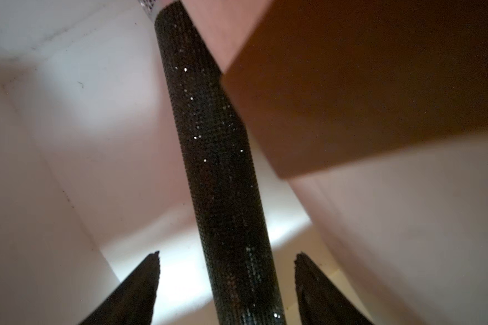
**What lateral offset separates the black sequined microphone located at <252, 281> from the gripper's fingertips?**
Something like 0.6 inches to the right.

